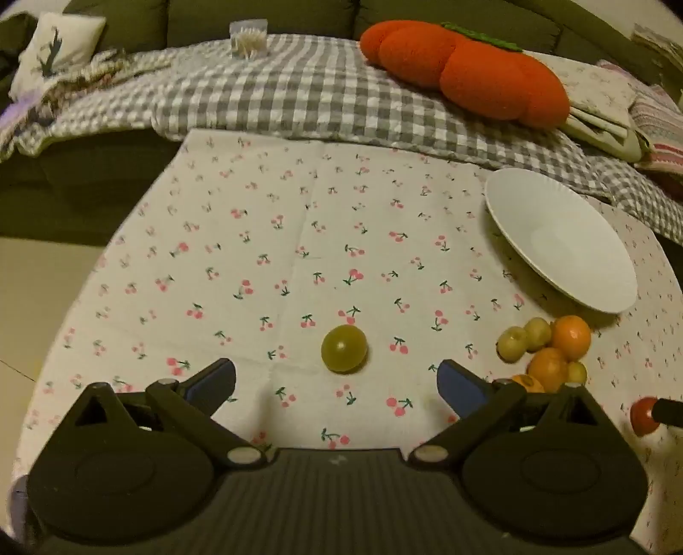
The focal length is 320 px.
In the comparison between the green fruit at column 345, row 346 and the white plate, the closer to the camera is the green fruit.
The green fruit at column 345, row 346 has a width of 3.0 centimetres.
Comparing the grey checked blanket at column 314, row 87 with the cherry-print cloth, the object at greater depth is the grey checked blanket.
